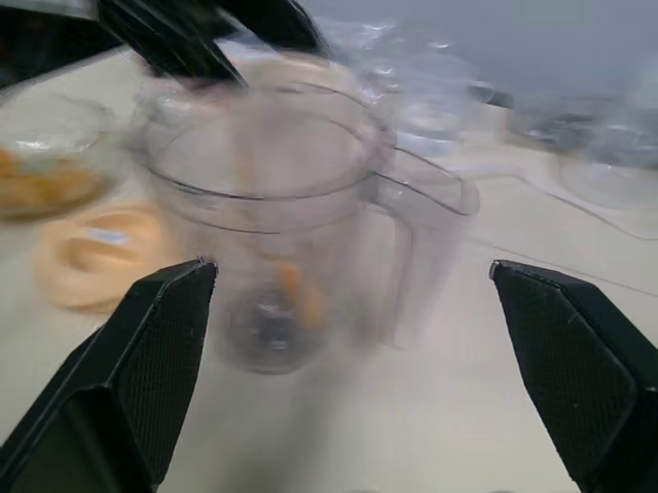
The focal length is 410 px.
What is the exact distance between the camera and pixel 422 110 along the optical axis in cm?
56.3

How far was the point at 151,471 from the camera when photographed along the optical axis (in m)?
0.064

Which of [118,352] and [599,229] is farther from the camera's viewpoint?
[599,229]

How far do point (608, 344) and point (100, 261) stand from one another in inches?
14.02

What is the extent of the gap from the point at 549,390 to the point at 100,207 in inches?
15.76

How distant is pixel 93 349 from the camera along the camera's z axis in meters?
0.060

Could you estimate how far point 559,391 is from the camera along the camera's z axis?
0.074m

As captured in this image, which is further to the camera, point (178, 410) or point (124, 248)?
point (124, 248)

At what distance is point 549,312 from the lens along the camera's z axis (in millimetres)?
77

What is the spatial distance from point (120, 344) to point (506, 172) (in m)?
0.516

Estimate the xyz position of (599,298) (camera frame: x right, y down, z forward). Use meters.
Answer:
(0.048, 0.009, 0.071)

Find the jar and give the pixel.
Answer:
[277,216]

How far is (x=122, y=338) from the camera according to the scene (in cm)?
6.2

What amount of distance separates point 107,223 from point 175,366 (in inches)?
13.34

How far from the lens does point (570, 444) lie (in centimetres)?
7.1

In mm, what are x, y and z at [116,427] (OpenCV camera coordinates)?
(-29, 26, 57)

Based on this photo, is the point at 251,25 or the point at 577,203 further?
the point at 577,203

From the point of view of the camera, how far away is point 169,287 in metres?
0.074
